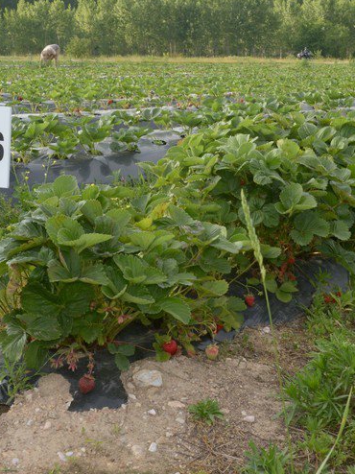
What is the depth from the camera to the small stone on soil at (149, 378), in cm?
247.3
